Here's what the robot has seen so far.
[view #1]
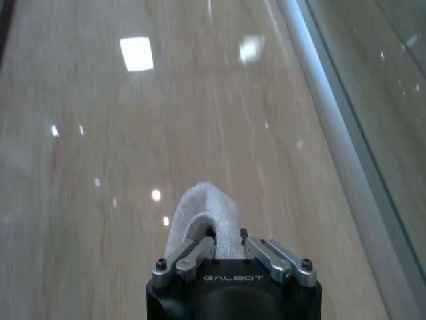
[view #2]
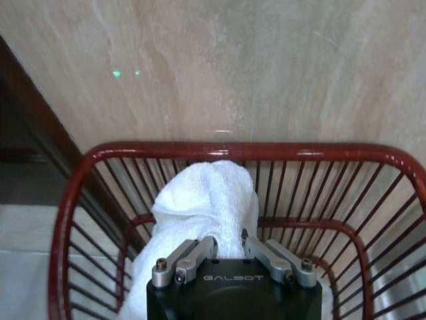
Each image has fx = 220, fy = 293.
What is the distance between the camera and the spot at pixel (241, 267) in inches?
5.4
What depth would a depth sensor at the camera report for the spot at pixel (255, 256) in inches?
5.9
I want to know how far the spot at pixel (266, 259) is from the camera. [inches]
5.4
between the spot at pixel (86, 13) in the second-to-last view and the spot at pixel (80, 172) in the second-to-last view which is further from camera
spot at pixel (86, 13) in the second-to-last view
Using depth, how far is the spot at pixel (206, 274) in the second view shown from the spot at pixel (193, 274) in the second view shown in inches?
0.4
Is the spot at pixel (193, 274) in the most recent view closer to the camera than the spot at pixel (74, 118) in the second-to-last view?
yes
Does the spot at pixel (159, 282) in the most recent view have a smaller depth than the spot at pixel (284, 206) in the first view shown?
yes
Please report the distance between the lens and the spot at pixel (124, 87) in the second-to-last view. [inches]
13.3
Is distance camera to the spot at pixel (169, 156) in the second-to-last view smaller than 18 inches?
yes
